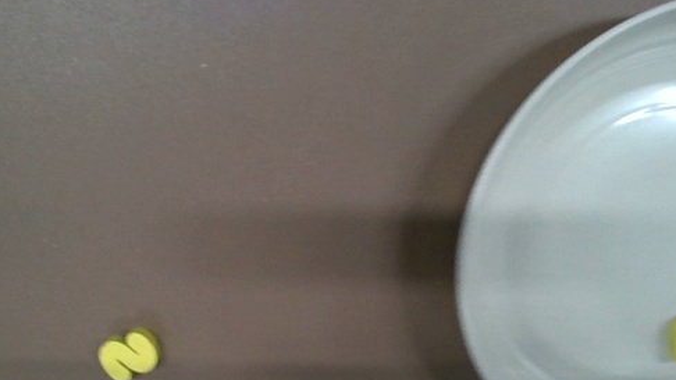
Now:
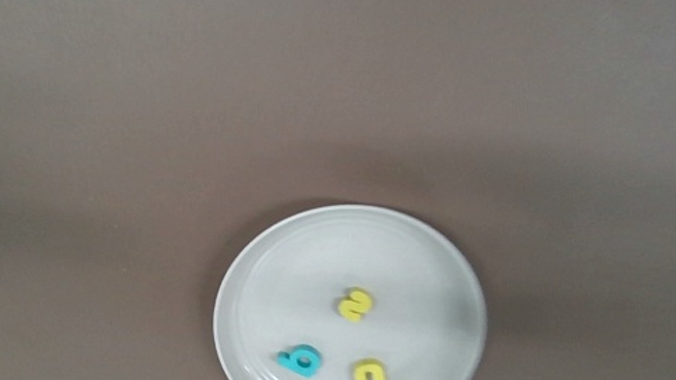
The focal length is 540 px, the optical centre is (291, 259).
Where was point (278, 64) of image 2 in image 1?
out of view
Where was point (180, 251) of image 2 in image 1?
[367, 149]
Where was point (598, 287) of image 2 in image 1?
out of view
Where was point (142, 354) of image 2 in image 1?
[294, 360]
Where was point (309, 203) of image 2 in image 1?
[602, 30]
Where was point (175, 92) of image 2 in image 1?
out of view
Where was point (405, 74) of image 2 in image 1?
out of view
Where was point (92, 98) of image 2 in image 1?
out of view
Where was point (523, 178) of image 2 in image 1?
out of view
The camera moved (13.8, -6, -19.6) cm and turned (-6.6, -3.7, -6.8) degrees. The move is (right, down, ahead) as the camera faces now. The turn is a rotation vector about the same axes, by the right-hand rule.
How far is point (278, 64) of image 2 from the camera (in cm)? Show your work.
Same point in image 1: out of view, so can't triangulate
Depth by eye ≈ 35.9 cm
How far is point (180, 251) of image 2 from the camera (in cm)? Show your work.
Same point in image 1: (367, 149)
Lens distortion: small
With the camera's turn undone = (367, 149) rotated by (6.6, 3.7, 6.8) degrees = (423, 93)
Disparity in x = 423 − 180 = 243 px
Pixels from centre = 423 − 291 = 132 px
Depth = (focal length × move right − pixels from centre × move ahead) / disparity = (540 × 13.8 − 132 × (-19.6)) / 243 = (7452 − (-2587.2)) / 243 = 10039.2 / 243 = 41.3 cm
